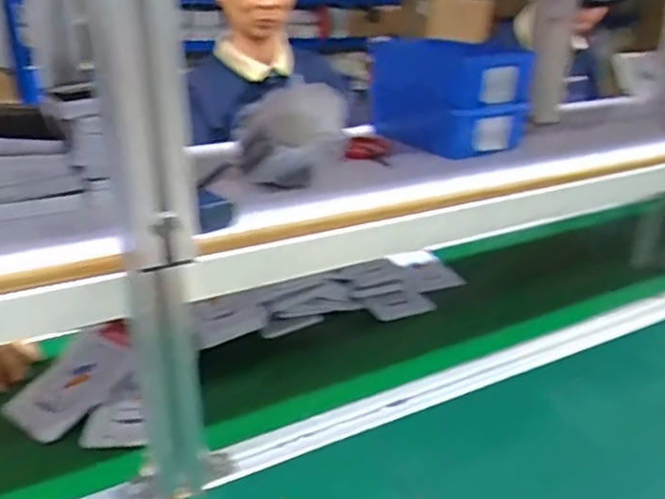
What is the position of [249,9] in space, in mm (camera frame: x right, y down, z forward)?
(-167, -484, 1256)

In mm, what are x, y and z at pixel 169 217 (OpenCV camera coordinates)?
(-107, -21, 410)

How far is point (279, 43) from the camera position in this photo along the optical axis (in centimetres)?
132.0

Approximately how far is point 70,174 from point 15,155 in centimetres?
4.8

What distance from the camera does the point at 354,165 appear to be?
725 millimetres

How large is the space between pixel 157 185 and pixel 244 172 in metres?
0.24

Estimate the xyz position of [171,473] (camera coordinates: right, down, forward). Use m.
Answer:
(-0.141, 0.196, 0.545)

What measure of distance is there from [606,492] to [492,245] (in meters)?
0.45

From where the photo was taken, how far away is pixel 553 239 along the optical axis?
108.2cm

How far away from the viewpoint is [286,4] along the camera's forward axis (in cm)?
126.0

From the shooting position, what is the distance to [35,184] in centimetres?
57.7

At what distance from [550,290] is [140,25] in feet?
3.12

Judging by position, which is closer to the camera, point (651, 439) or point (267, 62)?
point (651, 439)

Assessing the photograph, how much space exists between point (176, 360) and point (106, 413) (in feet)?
0.64

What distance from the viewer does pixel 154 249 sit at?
41.8 cm

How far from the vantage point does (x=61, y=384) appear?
674mm

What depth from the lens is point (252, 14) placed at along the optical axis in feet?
4.15

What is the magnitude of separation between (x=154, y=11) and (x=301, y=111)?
0.30 metres

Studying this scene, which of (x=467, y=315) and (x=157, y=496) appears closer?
(x=157, y=496)

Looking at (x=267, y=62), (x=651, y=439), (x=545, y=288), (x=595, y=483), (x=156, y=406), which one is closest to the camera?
(x=156, y=406)

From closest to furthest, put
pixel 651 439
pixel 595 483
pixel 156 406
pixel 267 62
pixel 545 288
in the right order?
pixel 156 406, pixel 651 439, pixel 595 483, pixel 545 288, pixel 267 62

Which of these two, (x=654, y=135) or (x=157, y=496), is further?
(x=654, y=135)

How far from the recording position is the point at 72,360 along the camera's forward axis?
0.70 meters
